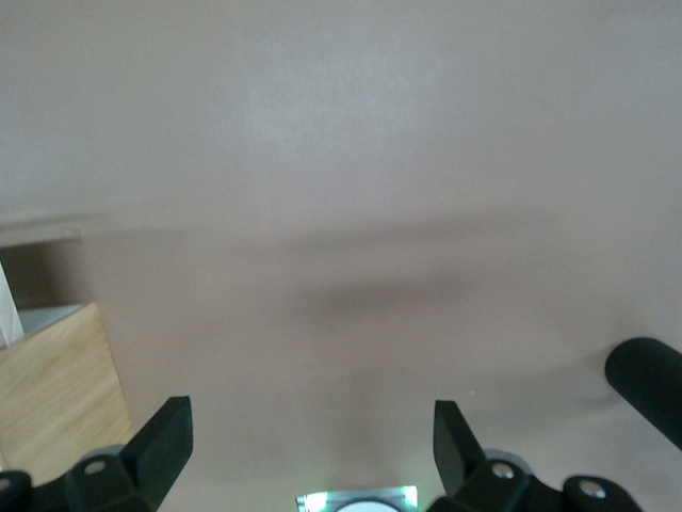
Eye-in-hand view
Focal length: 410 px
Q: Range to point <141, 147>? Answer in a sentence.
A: The estimated depth of point <141, 147> from the camera is 539 mm.
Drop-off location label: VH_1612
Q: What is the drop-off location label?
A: The drop-off location label is VH_1612.
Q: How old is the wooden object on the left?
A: Can't tell from the photo
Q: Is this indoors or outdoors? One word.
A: Indoors
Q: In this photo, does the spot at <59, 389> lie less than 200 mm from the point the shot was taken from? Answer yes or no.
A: No.
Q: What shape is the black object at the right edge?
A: A cylinder with a rounded end
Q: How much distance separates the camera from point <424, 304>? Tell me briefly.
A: Point <424, 304> appears at a camera distance of 578 mm.
